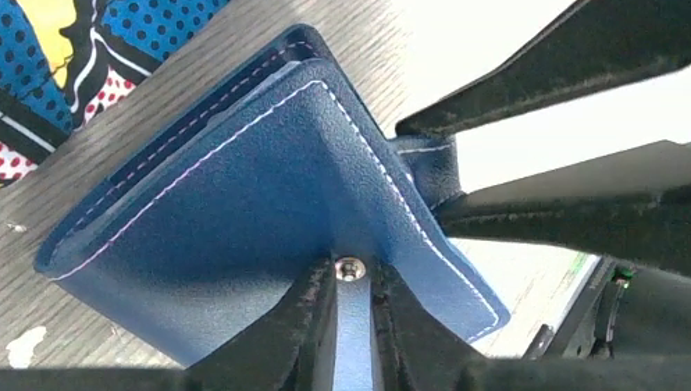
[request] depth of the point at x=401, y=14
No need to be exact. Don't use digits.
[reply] Eight inches.
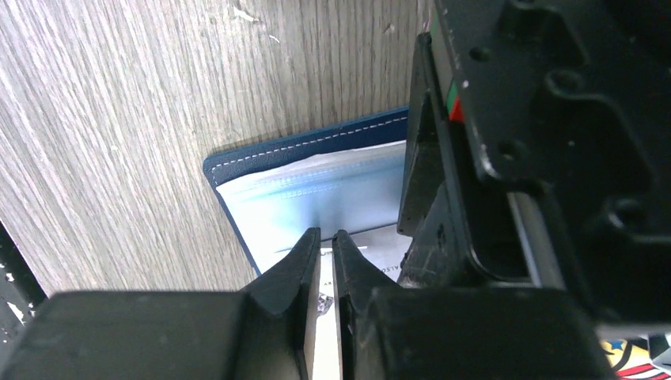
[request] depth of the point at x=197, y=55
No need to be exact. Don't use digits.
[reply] Five inches.
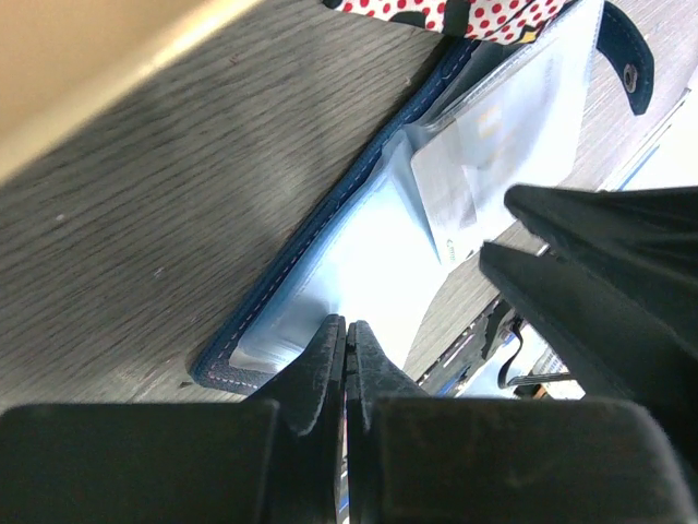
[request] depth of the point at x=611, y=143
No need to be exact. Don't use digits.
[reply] Fourteen inches.
